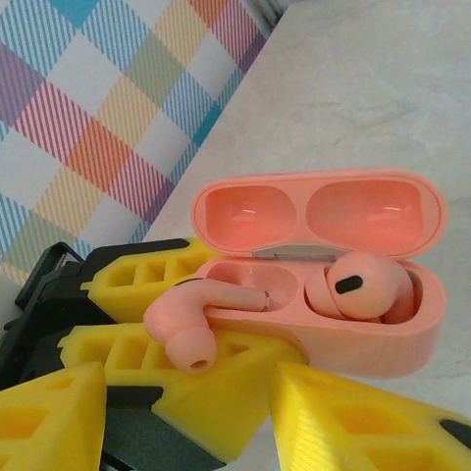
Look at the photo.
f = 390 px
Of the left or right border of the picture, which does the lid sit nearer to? right
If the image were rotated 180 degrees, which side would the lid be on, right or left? left
